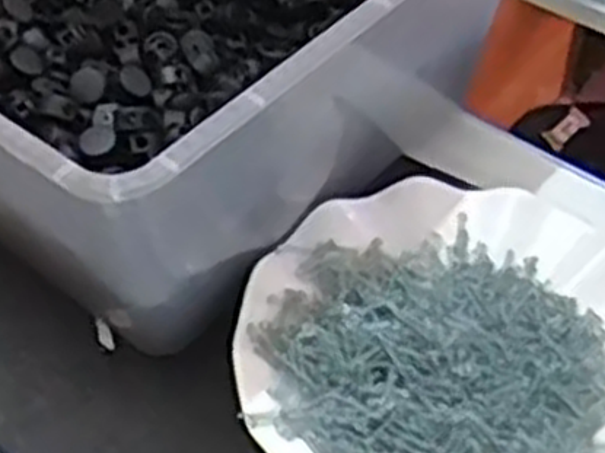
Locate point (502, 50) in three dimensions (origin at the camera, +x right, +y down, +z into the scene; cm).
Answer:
(28.3, -25.1, 155.1)

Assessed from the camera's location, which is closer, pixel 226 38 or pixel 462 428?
pixel 462 428

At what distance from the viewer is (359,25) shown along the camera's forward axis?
0.421 metres

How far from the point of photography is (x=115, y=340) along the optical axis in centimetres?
49.4

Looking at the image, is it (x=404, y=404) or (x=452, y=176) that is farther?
(x=452, y=176)

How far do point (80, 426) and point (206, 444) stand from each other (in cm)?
5.8

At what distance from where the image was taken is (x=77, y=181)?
0.371m

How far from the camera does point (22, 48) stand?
1.645ft

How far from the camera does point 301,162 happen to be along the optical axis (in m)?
0.523

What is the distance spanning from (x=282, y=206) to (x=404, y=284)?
0.067 metres

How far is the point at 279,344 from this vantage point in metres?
0.462

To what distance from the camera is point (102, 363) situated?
0.492 meters

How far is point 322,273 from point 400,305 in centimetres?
3.8

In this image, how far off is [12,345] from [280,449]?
0.146m

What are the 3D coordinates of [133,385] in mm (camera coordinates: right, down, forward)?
(-75, 70, 482)

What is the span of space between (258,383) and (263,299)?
4.3cm

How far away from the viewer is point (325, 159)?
52.7 cm

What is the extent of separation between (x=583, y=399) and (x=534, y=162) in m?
0.173

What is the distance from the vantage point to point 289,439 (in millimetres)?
441

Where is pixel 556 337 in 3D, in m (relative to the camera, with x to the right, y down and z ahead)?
(0.110, 0.048, 0.478)
